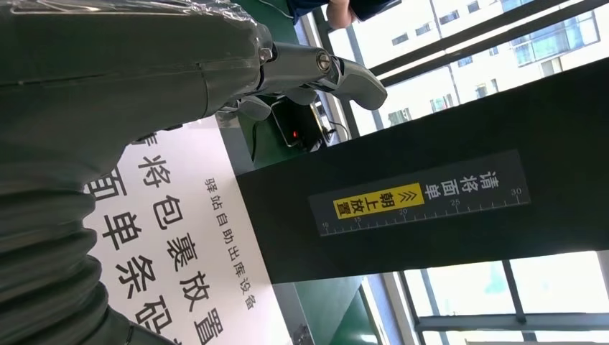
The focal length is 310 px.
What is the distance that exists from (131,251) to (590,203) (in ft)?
1.253

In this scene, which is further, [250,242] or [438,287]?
[438,287]

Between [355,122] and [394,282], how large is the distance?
204.7 cm

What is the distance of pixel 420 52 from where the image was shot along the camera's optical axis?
124.77 inches

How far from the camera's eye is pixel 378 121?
355.4 centimetres

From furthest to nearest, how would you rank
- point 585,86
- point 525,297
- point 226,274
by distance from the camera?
point 525,297
point 226,274
point 585,86

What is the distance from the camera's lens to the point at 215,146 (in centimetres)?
38.4

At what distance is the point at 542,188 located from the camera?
0.261 metres

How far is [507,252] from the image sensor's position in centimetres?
28.2

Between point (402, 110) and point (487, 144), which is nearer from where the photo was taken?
point (487, 144)

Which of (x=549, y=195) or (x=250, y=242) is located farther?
(x=250, y=242)

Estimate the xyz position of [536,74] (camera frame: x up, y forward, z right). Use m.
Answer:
(0.923, 2.794, 2.103)

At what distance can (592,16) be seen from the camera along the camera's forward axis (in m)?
2.559

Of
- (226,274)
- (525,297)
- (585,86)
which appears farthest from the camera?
(525,297)

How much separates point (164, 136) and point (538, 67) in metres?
3.465

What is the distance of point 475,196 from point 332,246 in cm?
16.1

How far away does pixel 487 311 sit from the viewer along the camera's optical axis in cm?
317.7

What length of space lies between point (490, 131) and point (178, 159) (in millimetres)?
304

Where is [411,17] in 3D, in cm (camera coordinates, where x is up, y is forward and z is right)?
(164.2, 319.5, 108.7)

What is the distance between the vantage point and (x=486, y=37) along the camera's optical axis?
112.39 inches

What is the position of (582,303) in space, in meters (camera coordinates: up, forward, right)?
(-1.133, 2.710, 2.436)

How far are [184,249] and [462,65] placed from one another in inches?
134.71

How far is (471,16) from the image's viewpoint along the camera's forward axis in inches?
115.06
